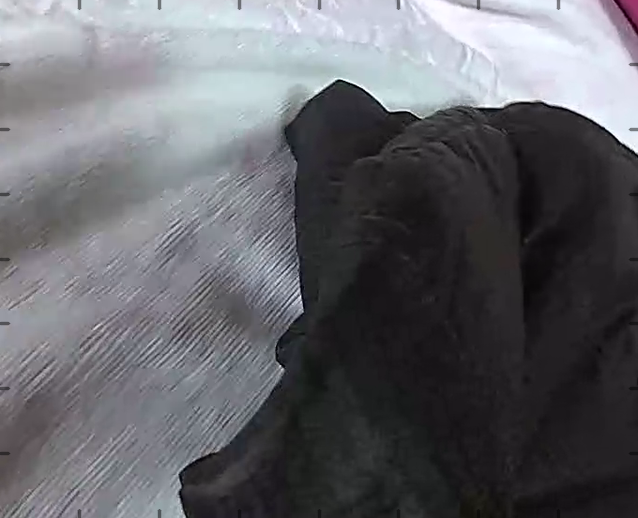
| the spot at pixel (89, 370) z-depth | 170 mm. |
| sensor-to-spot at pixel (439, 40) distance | 389 mm. |
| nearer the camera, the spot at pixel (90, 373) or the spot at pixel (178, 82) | The spot at pixel (90, 373). |
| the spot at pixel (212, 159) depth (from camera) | 227 mm. |
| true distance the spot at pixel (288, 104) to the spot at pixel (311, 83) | 25 mm. |
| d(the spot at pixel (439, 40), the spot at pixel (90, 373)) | 330 mm. |
